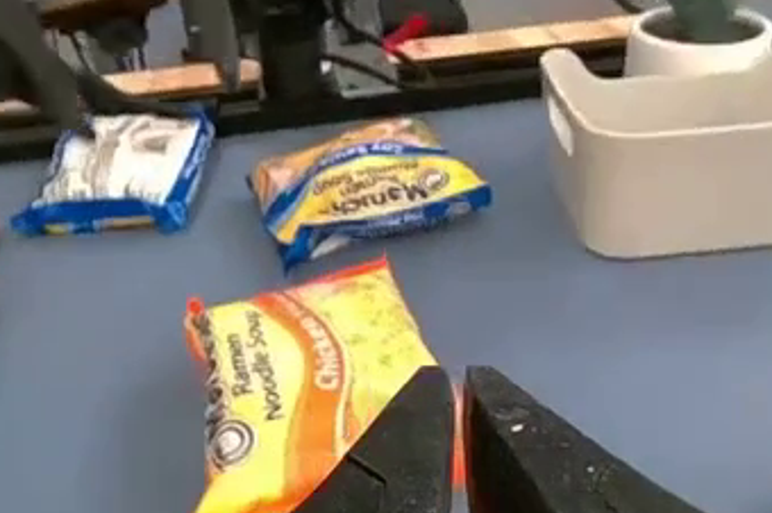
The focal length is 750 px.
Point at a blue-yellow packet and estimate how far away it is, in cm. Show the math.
Position in the image: (375, 184)
Opposite edges: (264, 216), (458, 159)
Size in pixels = √((458 − 264)² + (216 − 159)²) = 202 px
Real size ≈ 12.3 cm
Distance = focal length × real size / size in pixels = 750 × 12.3 / 202 = 45.7 cm
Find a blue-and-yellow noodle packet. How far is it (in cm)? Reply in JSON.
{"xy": [123, 178], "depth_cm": 49.2}
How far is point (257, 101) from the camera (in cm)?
60.7
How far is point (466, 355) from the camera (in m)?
0.364
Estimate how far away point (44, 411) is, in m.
0.352
